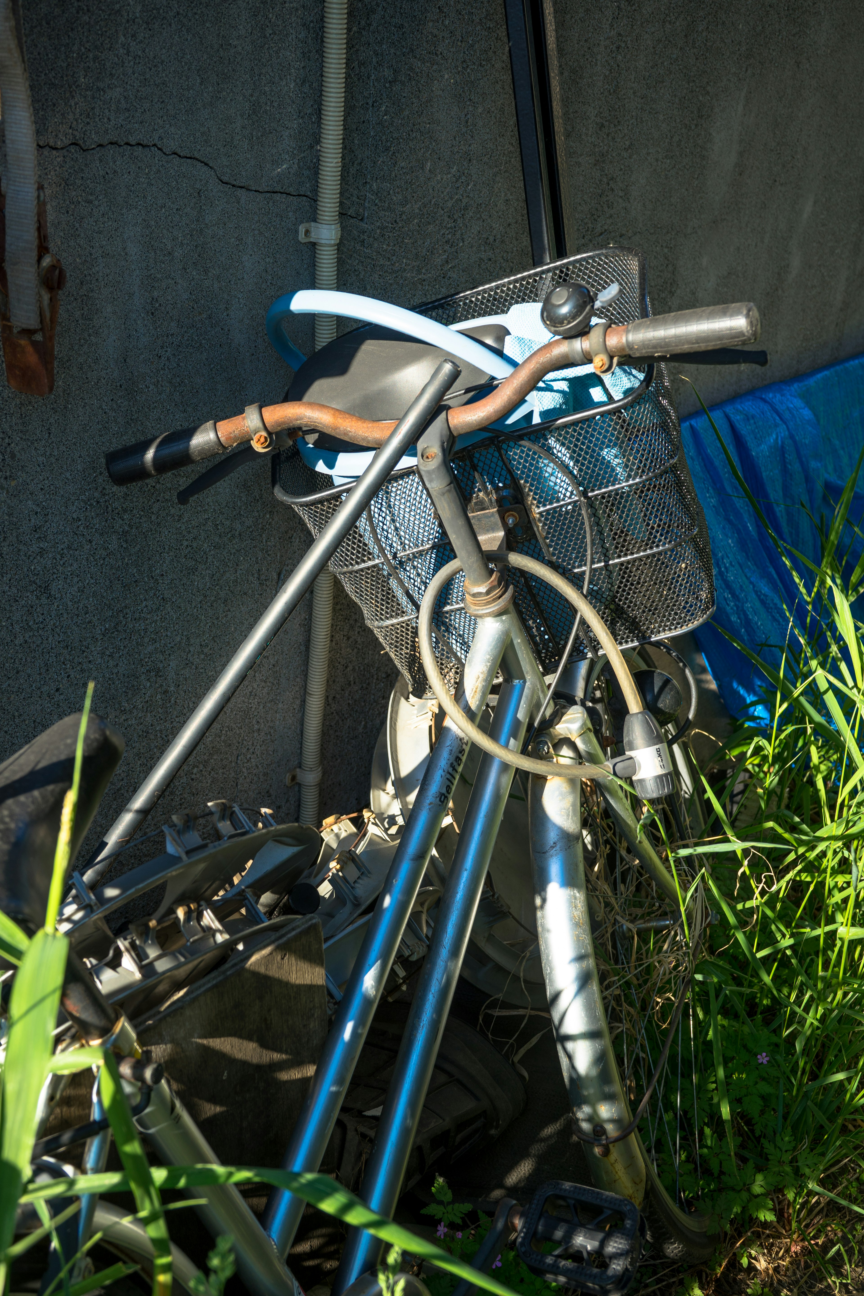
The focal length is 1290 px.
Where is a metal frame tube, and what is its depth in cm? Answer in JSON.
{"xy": [382, 933], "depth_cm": 103.3}
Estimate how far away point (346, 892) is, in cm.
135.5
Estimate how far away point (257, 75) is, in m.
1.32
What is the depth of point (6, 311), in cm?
111.1
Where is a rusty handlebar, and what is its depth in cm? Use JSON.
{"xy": [463, 416], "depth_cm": 96.5}
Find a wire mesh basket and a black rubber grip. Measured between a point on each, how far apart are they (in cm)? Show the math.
Wire mesh basket: pixel (542, 504), depth: about 107.1 cm
Black rubber grip: pixel (162, 454), depth: about 108.2 cm
Offset in the image plane: about 32.1 cm
Depth offset = 108.2 - 107.1 = 1.1 cm
Distance = sqrt(offset in the image plane^2 + depth offset^2) = sqrt(32.1^2 + 1.1^2) = 32.1 cm
